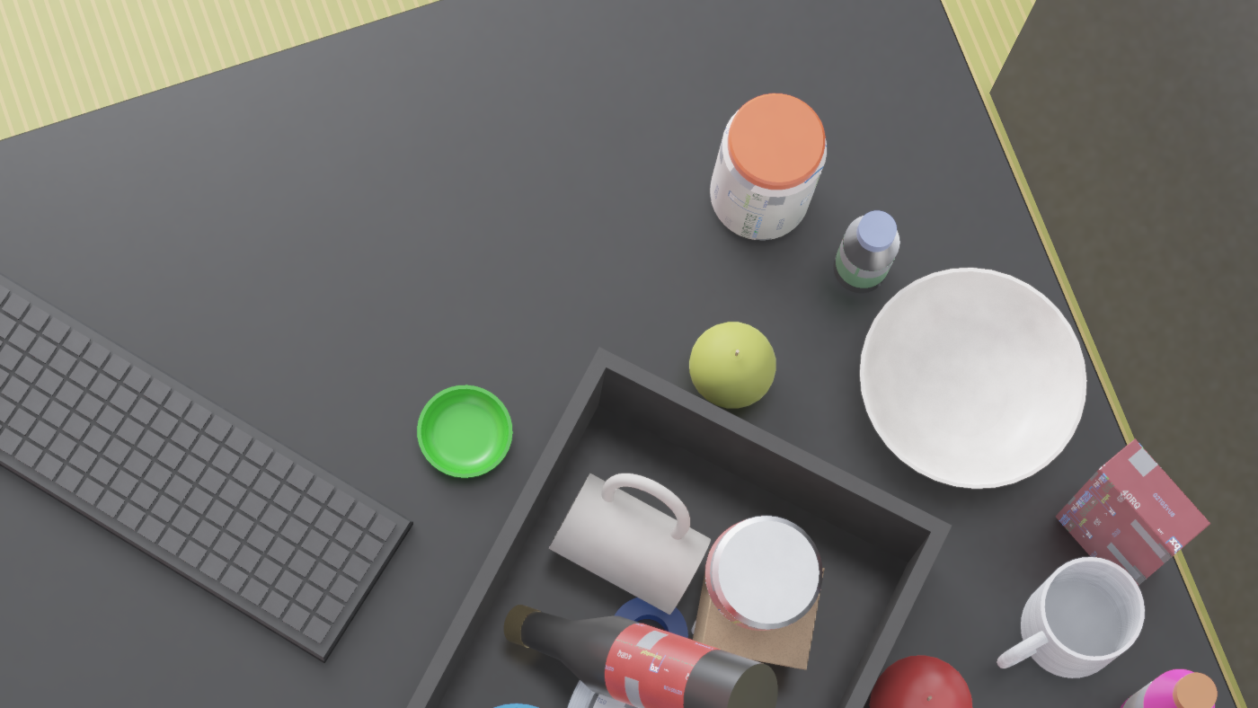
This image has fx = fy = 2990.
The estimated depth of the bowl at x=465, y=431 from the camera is 7.8 feet.
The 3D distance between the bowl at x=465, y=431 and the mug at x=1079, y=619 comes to 1.7 feet.
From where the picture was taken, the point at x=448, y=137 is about 8.0 feet away.
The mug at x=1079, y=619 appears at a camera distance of 7.8 feet.
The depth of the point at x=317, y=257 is 7.9 feet.
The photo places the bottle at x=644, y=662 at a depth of 7.2 feet.
